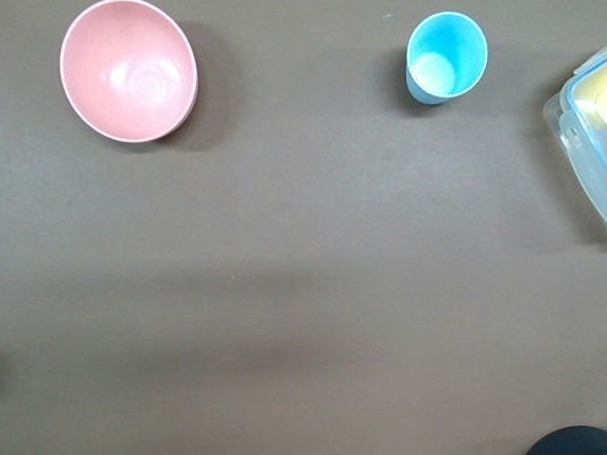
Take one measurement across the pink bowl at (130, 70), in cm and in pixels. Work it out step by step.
Physical span ≈ 13.4 cm
Opposite edges: (59, 71), (197, 71)
Apparent span = 197 - 59 = 138 px
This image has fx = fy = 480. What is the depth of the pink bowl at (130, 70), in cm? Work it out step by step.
Depth = focal length · physical span / apparent span = 480 · 13.4 / 138 = 46.6 cm
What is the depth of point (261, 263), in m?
0.554
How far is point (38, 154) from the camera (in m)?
0.528
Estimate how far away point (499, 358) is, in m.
0.581
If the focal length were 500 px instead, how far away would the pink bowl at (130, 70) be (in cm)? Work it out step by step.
Depth = focal length · physical span / apparent span = 500 · 13.4 / 138 = 48.6 cm
